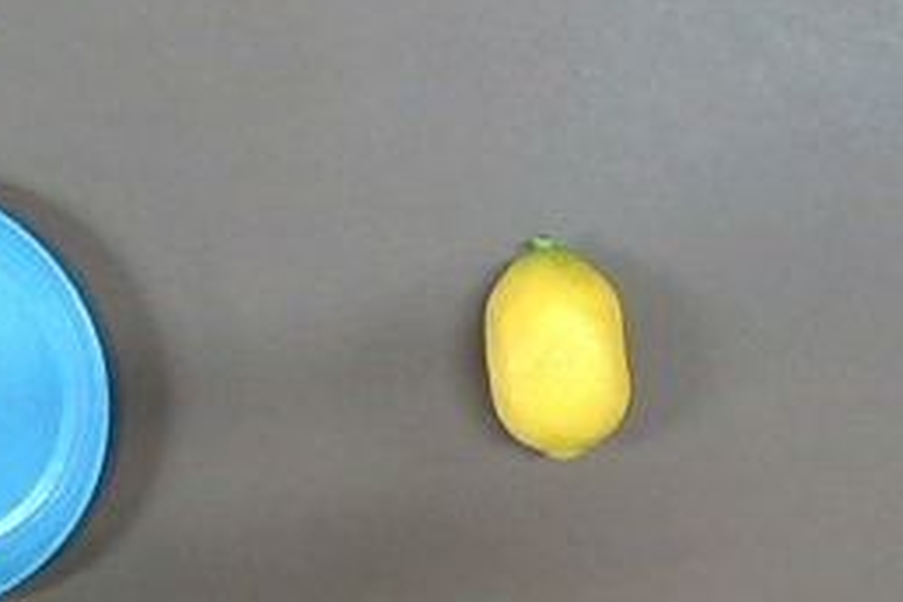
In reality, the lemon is 5.8 cm wide.
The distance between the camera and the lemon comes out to 55.3 cm.
